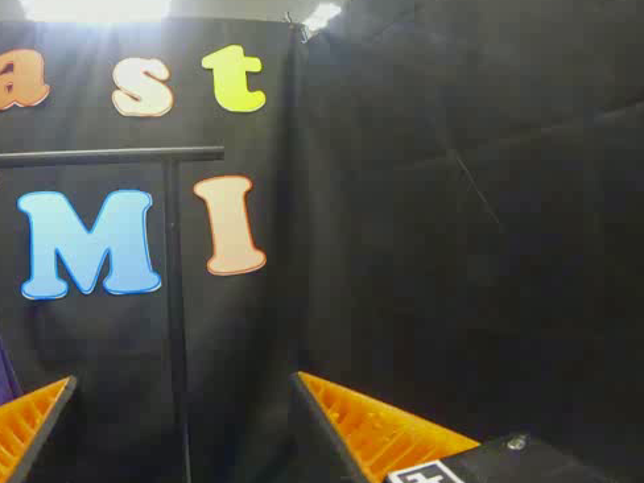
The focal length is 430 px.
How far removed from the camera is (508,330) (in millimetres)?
641

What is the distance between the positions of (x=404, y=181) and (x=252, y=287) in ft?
1.619

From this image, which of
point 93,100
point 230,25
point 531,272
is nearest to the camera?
point 531,272

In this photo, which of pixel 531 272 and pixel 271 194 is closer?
pixel 531 272

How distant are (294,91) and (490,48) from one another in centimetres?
73.1

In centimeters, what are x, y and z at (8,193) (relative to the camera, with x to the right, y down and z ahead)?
(-76.6, -12.0, 83.0)

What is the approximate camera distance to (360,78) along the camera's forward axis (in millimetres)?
1011

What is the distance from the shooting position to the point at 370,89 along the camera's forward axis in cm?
98.0

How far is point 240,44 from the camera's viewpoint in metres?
1.236

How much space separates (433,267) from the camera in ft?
2.655

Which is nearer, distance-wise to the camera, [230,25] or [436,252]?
[436,252]

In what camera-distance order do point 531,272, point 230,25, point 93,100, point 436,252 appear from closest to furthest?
point 531,272
point 436,252
point 93,100
point 230,25

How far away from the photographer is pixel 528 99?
1.967 feet

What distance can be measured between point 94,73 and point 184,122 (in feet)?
1.086

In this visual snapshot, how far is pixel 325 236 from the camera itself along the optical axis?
1.093 meters

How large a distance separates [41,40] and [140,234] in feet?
2.620

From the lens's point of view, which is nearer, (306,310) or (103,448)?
(103,448)

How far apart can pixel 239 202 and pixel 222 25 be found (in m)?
0.721

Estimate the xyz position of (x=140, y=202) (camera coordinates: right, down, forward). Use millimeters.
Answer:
(-451, -107, 982)

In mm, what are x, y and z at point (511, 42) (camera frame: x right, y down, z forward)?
(359, -355, 609)

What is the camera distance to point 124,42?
107.2cm

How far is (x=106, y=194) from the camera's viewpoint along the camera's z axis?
947 mm

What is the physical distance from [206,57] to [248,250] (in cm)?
69.8
